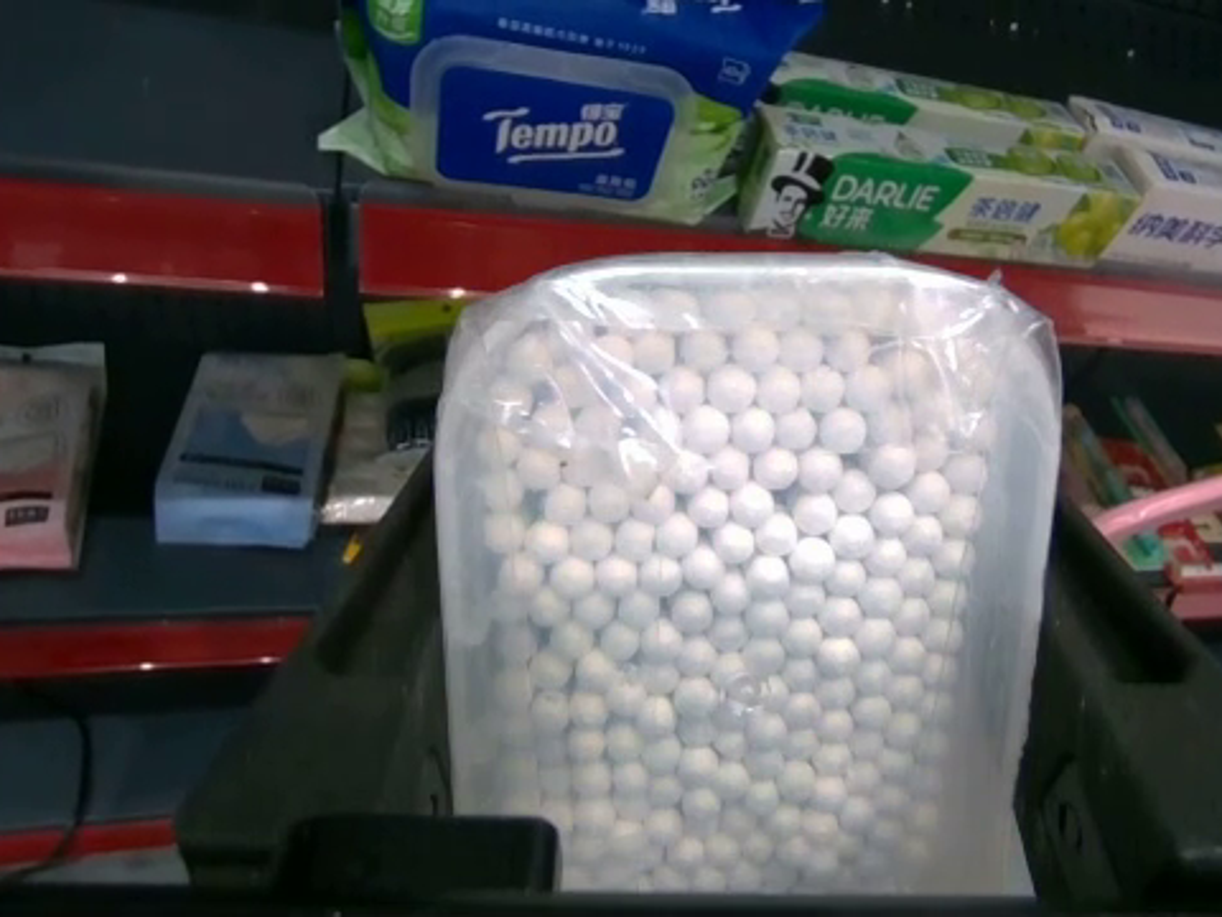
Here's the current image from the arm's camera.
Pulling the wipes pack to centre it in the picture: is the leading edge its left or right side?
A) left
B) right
B) right
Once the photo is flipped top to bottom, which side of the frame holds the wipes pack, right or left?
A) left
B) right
A) left
